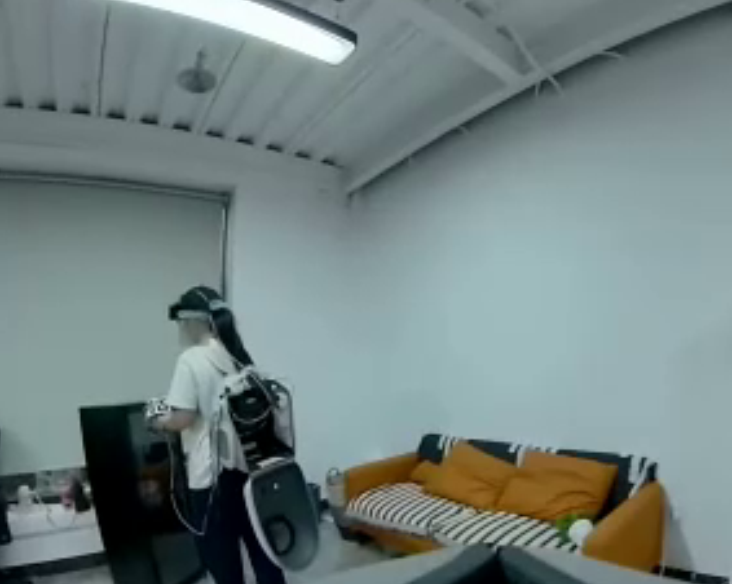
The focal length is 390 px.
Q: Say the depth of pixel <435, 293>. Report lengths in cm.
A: About 281 cm
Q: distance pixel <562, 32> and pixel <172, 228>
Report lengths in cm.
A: About 306 cm
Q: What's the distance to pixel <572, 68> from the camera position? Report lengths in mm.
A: About 1988 mm
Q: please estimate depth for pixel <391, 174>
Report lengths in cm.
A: About 342 cm
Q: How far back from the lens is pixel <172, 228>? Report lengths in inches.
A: About 128 in
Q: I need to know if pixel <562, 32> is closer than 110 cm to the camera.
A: No
